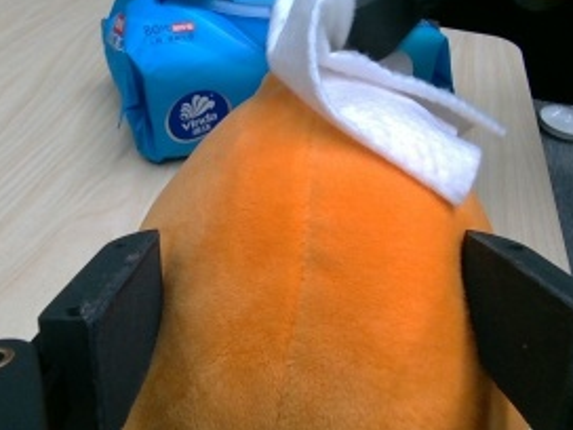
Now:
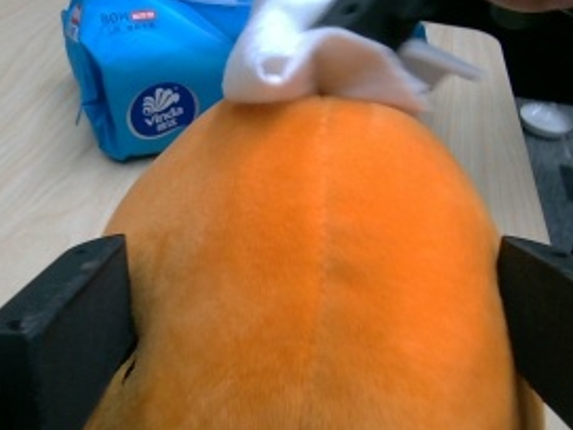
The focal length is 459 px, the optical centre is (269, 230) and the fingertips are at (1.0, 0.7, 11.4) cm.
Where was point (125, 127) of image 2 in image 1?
[163, 131]
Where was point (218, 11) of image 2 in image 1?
[253, 23]
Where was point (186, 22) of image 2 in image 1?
[223, 33]
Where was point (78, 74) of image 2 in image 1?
[120, 81]
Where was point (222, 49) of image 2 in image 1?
[256, 59]
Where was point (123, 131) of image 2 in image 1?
[161, 135]
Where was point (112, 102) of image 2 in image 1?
[152, 108]
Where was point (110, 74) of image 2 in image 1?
[151, 82]
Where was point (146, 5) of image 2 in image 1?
[185, 17]
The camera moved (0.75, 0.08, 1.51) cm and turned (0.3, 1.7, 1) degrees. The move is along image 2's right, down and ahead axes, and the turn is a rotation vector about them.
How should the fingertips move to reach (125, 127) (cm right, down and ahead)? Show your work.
Same point in image 1: (163, 131)
Lens distortion: small
With the camera's turn undone = (163, 131) rotated by (-0.3, -1.7, -1) degrees = (147, 135)
Parallax in x = 147 - 125 = 22 px
Pixels from centre = 147 - 269 = -122 px
Depth = (focal length × move right - pixels from centre × move ahead) / parallax = (459 × 0.75 - (-122) × 1.51) / 22 = (344.25 - (-184.22)) / 22 = 528.47 / 22 = 24.0 cm
Right of the camera = (x - centre x) × depth / focal length = (125 - 269) × 24.0 / 459 = -7.5 cm
Down from the camera = (y - centre y) × depth / focal length = (127 - 230) × 24.0 / 459 = -5.4 cm
From the fingertips = (right, down, depth) - fingertips = (-7.5, -5.4, 24.0) - (1.0, 0.7, 11.4) = (-8.5, -6.1, 12.6) cm
Would the fingertips close on that exact spot? no
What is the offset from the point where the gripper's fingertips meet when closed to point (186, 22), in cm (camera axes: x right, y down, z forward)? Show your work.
Same point in image 1: (223, 33)
Lens distortion: small
With the camera's turn undone = (223, 33) rotated by (-0.3, -1.7, -1) degrees = (206, 36)
Parallax in x = 206 - 186 = 20 px
Pixels from centre = 206 - 269 = -63 px
Depth = (focal length × move right - pixels from centre × move ahead) / parallax = (459 × 0.75 - (-63) × 1.51) / 20 = (344.25 - (-95.13)) / 20 = 439.38 / 20 = 22.0 cm
Right of the camera = (x - centre x) × depth / focal length = (186 - 269) × 22.0 / 459 = -4.0 cm
Down from the camera = (y - centre y) × depth / focal length = (22 - 230) × 22.0 / 459 = -10.0 cm
From the fingertips = (right, down, depth) - fingertips = (-4.0, -10.0, 22.0) - (1.0, 0.7, 11.4) = (-5.0, -10.7, 10.6) cm
Would the fingertips close on that exact spot? no
